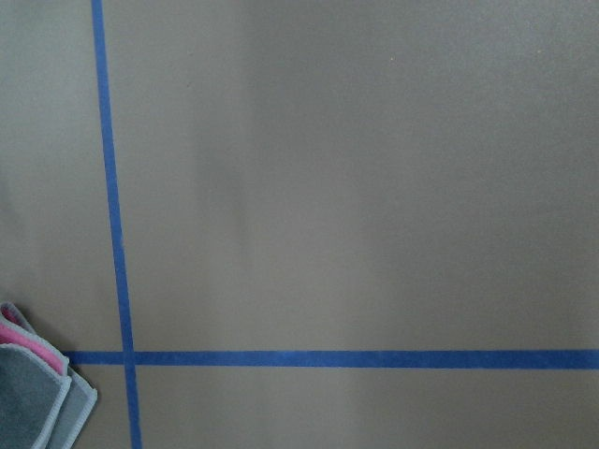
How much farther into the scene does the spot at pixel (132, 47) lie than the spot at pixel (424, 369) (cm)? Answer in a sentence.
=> The gap is 7.2 centimetres.
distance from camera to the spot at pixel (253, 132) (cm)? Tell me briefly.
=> About 28.1 centimetres from the camera.
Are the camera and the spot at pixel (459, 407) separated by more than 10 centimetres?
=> yes
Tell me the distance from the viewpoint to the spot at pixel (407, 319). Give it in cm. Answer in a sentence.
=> Its depth is about 24.7 centimetres.
